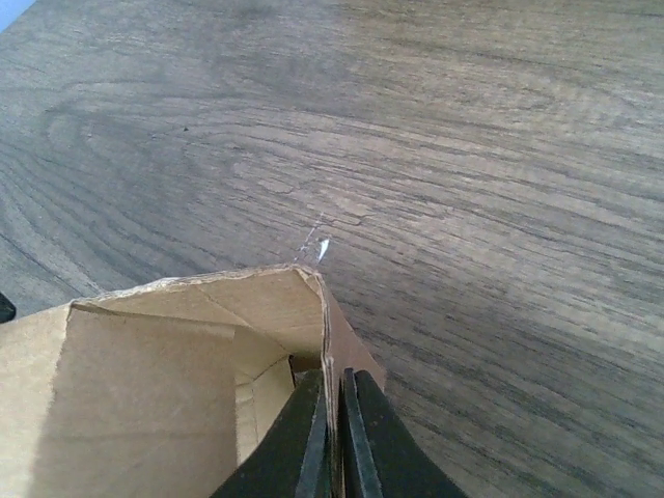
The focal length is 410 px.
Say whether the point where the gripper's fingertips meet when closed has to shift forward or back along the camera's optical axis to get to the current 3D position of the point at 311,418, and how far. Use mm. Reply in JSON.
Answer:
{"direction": "back", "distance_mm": 24}

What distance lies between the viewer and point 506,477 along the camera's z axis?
130 millimetres

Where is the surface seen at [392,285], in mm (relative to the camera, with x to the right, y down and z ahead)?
(27, 16, 173)

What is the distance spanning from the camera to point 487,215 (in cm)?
17.6

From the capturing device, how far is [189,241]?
0.219m

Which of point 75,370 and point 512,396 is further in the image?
point 512,396

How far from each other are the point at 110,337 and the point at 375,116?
0.584 ft

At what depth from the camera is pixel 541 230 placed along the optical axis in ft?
0.544

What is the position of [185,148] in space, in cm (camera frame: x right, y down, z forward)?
(-9.3, -6.4, 25.8)

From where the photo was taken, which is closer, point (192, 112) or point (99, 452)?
point (99, 452)

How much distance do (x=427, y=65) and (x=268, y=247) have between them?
0.455 ft

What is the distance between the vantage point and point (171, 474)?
9.0cm

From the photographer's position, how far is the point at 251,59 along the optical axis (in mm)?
285

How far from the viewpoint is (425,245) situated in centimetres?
17.8

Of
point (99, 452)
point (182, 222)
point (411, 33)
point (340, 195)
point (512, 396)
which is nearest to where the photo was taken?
point (99, 452)

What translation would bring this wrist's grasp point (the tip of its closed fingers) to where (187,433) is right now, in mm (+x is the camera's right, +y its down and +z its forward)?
(-36, 10, 1)

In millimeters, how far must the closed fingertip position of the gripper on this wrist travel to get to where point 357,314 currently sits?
77

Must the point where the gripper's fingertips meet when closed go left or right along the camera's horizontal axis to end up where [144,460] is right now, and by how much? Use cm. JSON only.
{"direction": "left", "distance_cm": 4.2}

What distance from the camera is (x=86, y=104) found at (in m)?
0.322

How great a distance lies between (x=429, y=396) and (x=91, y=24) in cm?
45.7

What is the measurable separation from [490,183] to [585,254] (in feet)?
0.163

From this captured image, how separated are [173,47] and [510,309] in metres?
0.321

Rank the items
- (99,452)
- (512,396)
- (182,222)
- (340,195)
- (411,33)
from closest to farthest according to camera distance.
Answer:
1. (99,452)
2. (512,396)
3. (340,195)
4. (182,222)
5. (411,33)

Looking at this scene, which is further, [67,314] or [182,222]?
[182,222]

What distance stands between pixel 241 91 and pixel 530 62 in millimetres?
175

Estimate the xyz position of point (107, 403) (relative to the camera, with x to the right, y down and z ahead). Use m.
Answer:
(-0.048, 0.033, 0.086)

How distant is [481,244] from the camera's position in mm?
170
